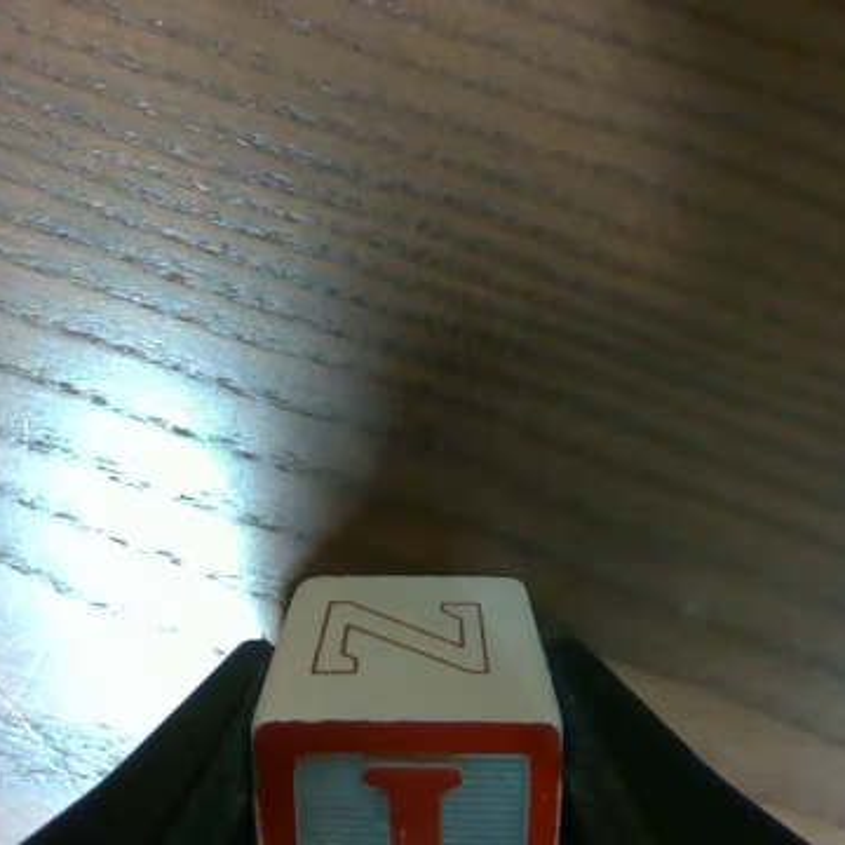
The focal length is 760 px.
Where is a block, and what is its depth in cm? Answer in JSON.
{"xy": [409, 724], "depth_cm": 7.2}
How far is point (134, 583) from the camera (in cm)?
10.2
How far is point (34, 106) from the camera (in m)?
0.088
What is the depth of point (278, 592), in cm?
10.2
